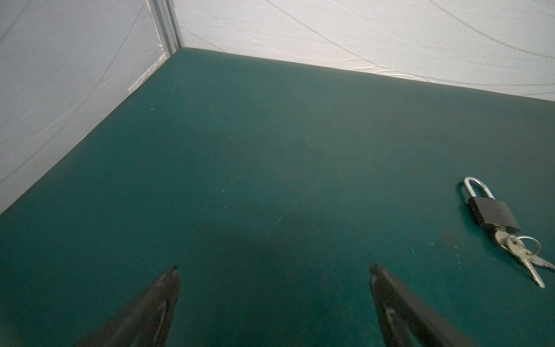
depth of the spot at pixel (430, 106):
31cm.
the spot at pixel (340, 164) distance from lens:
23cm.
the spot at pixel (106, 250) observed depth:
16cm.
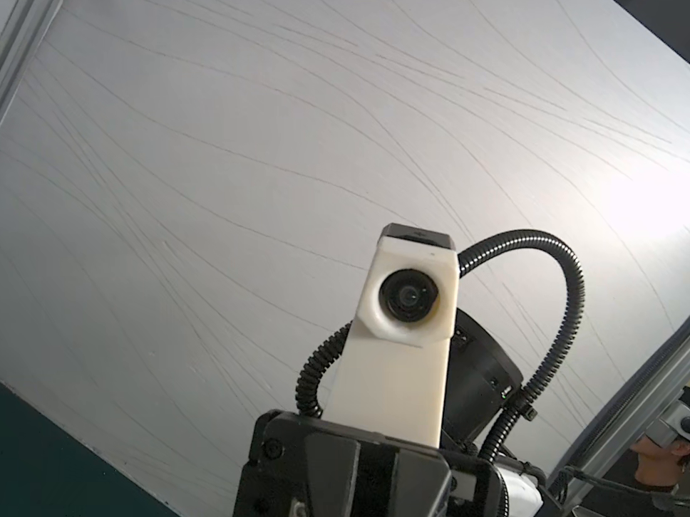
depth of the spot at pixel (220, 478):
77cm.
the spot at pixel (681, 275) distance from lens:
68cm.
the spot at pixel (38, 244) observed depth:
77cm.
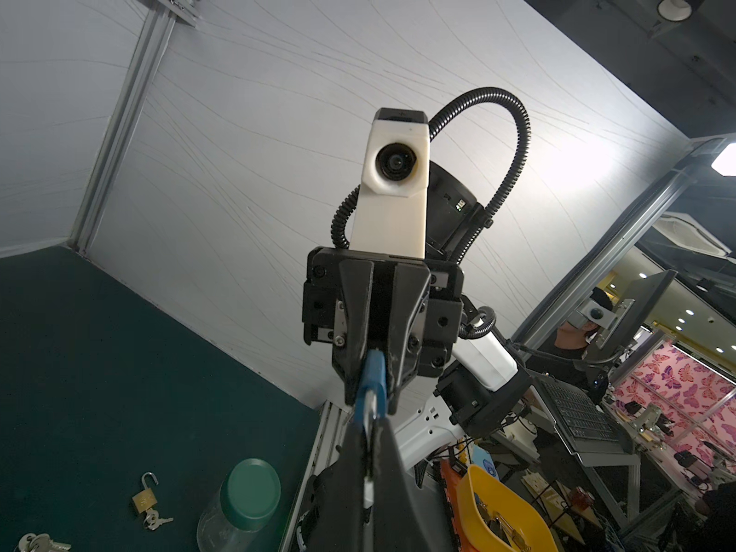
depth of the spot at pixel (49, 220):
67cm.
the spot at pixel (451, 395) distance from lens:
50cm.
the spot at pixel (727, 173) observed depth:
51cm.
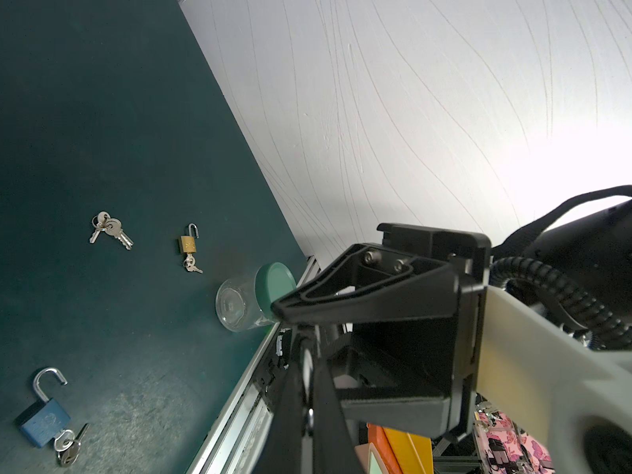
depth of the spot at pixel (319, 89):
63cm.
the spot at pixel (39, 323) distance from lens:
24cm.
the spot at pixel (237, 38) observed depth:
63cm.
